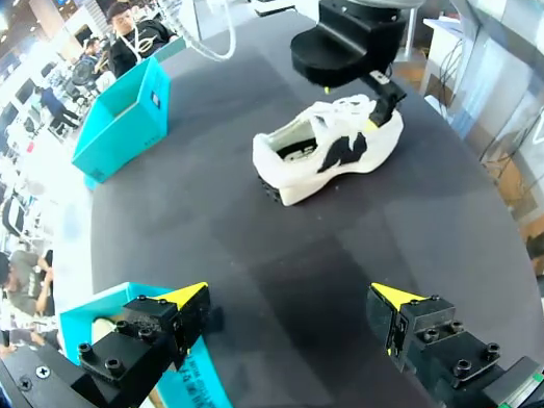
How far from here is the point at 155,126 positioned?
0.50m

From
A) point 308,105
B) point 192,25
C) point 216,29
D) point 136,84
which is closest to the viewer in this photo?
point 308,105

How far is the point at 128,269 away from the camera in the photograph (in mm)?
405

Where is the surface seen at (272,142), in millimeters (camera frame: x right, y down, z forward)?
(-1, -96, 335)

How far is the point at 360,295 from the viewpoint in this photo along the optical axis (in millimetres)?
290

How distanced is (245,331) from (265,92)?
1.741 feet

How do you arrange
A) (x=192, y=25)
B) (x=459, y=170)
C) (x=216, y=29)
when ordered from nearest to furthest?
(x=459, y=170) → (x=192, y=25) → (x=216, y=29)

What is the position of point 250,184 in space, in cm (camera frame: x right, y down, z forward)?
(-4.1, -3.6, 41.0)

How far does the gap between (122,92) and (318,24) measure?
2.788 ft

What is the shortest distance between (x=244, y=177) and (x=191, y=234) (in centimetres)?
15.0

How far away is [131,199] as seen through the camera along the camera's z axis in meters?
0.48

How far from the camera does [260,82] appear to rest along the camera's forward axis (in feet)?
1.76

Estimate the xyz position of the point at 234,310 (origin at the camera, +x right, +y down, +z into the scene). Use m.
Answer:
(-0.063, 0.172, 0.325)

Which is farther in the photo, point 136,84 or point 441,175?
point 136,84

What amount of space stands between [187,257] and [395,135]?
0.44 m

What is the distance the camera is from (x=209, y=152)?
470 mm

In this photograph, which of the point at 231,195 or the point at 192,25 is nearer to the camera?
the point at 231,195

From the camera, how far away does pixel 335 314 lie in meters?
0.29

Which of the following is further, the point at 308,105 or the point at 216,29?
the point at 216,29

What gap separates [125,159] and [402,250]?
707 millimetres

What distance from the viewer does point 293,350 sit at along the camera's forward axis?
10.98 inches

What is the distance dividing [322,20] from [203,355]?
0.47 meters

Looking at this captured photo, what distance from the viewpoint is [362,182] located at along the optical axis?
1.178 ft
